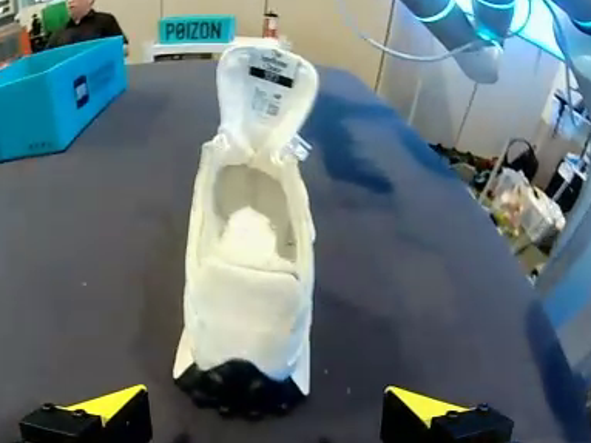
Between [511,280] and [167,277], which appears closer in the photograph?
[167,277]

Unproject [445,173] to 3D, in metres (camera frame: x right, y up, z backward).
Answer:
(0.251, 0.086, -0.506)

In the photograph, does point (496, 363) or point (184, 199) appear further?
point (184, 199)

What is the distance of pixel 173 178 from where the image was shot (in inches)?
14.99

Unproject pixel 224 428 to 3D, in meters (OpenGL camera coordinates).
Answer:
(-0.044, -0.130, -0.173)

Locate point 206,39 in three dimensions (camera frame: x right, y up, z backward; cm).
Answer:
(-46.5, 103.1, -156.7)

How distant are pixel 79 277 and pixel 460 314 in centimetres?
35.9

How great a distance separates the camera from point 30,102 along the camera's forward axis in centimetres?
34.9

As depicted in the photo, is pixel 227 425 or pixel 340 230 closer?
pixel 227 425

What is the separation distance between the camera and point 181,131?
1.602 ft

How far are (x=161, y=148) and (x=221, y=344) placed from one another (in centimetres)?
36.8

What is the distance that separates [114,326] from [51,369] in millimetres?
64

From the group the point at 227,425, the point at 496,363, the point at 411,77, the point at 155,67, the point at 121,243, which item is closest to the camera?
the point at 227,425

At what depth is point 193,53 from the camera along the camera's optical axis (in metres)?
1.584

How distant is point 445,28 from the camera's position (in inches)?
20.64

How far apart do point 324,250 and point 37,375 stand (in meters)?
0.278

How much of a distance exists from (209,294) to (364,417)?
0.139 m

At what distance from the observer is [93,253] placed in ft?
0.881

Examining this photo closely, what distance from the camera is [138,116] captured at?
53.4 centimetres

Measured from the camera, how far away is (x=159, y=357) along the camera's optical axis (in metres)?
0.204

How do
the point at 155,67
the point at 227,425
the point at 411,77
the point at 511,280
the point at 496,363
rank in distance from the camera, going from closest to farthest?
the point at 227,425, the point at 496,363, the point at 511,280, the point at 155,67, the point at 411,77

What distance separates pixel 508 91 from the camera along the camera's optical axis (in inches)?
81.30

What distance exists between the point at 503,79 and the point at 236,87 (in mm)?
2659
